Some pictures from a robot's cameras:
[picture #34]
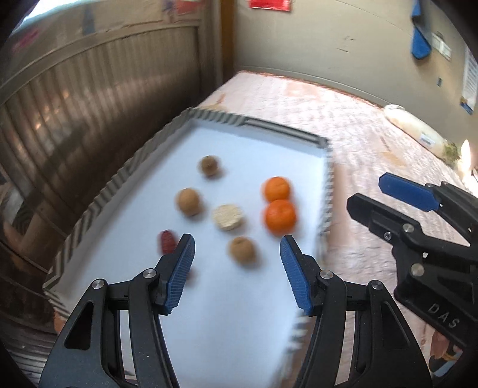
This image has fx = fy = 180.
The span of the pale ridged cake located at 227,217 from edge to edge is 3cm.
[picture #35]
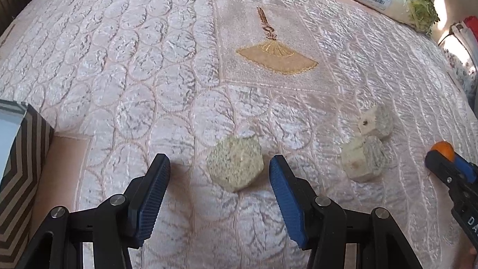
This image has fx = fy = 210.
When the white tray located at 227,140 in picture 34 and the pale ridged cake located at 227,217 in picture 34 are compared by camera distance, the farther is the white tray.
